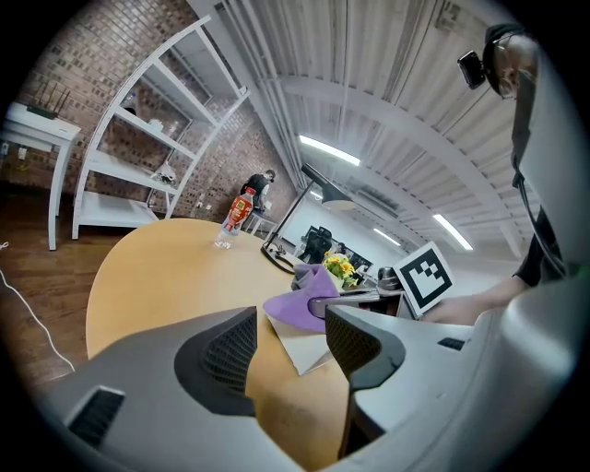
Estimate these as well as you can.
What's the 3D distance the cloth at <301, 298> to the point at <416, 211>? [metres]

3.87 m

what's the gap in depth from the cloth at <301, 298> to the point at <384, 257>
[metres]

4.39 m

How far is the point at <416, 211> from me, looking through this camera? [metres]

2.70 m

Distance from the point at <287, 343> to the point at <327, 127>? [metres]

3.26 m

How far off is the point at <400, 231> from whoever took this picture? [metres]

4.05 m

